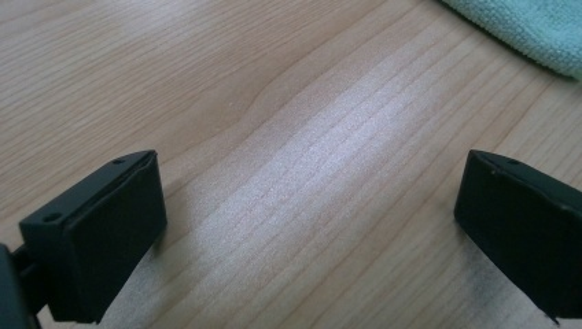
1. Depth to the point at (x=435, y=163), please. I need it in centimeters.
10.4 cm
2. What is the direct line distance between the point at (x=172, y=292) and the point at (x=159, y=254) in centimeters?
1.2 cm
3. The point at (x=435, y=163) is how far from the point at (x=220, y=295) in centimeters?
8.3 cm
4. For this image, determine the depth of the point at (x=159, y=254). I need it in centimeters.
9.1 cm
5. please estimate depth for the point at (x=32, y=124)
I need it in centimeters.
10.8 cm
